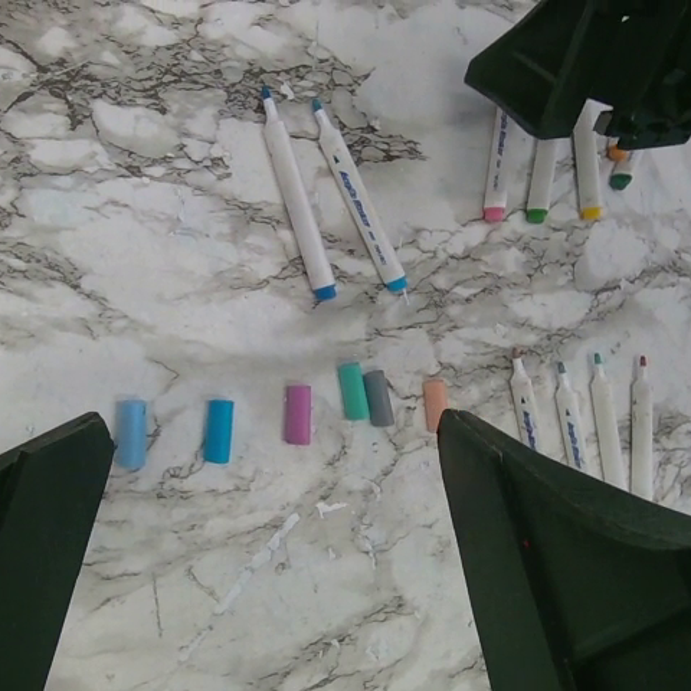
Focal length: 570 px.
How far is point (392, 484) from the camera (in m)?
0.326
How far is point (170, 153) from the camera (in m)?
0.271
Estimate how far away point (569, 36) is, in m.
0.248
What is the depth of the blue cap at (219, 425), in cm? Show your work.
Actual size ≈ 3.1 cm
Opposite edges: (216, 462), (222, 399)
Size in the image = √((222 − 216)² + (462 − 399)²) = 63 px
Distance = focal length × actual size ÷ size in the image = 570 × 3.1 ÷ 63 = 28.0 cm
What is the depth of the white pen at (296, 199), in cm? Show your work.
Actual size ≈ 11.1 cm
Opposite edges: (262, 90), (328, 299)
Size in the image = √((328 − 262)² + (299 − 90)²) = 219 px
Distance = focal length × actual size ÷ size in the image = 570 × 11.1 ÷ 219 = 28.9 cm
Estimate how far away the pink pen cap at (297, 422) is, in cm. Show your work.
Actual size ≈ 3.0 cm
Opposite edges: (296, 444), (299, 385)
Size in the image = √((299 − 296)² + (444 − 385)²) = 59 px
Distance = focal length × actual size ÷ size in the image = 570 × 3.0 ÷ 59 = 29.0 cm
